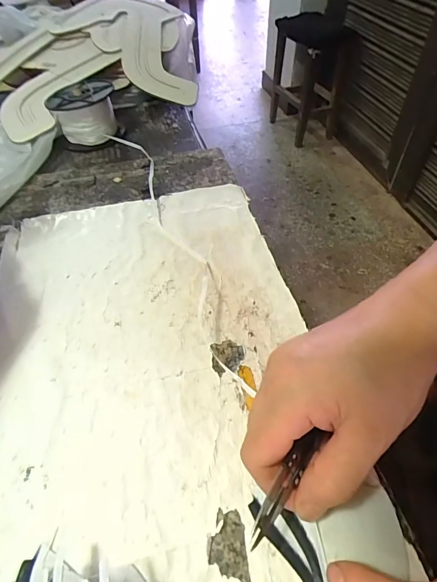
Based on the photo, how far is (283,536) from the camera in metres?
0.203

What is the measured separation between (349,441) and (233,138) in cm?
219.4

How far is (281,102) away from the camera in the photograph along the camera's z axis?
2.031m

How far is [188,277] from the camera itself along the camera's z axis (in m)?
0.336

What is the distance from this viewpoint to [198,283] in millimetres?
330

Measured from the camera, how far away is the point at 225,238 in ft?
1.202

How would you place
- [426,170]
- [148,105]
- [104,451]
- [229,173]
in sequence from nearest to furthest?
[104,451]
[229,173]
[148,105]
[426,170]

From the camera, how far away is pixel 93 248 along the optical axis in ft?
1.190

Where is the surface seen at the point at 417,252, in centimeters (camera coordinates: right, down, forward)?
(77.5, -15.1, 143.6)

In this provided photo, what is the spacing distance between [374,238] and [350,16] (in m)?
1.008

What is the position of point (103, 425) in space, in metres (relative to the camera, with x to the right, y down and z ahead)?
(-0.077, 0.091, 0.248)

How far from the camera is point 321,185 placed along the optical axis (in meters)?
1.753

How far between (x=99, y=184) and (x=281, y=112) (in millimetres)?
2020

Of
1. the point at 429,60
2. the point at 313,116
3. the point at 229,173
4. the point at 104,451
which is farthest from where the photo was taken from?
the point at 313,116

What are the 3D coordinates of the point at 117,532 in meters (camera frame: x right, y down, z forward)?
(-0.057, 0.136, 0.207)

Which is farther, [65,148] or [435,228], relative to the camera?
[435,228]

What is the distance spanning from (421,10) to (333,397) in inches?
66.47

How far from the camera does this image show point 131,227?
0.385 meters

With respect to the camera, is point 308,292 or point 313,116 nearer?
point 308,292

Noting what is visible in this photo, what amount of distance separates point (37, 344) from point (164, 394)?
0.114m

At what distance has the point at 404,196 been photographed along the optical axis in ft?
5.256

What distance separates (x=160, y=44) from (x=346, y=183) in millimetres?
1352

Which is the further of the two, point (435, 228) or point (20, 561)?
point (435, 228)
